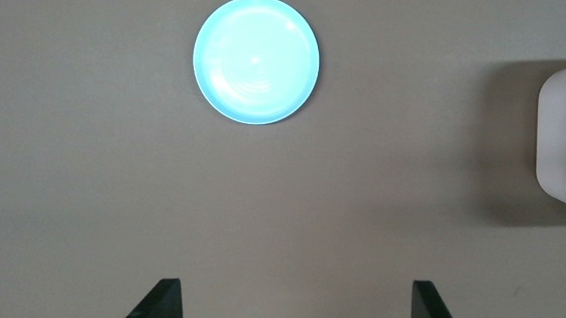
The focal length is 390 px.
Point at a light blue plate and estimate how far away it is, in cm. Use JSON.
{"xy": [255, 57], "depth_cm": 58.7}
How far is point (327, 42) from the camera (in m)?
0.588
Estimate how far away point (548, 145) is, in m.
0.551
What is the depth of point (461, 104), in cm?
59.8
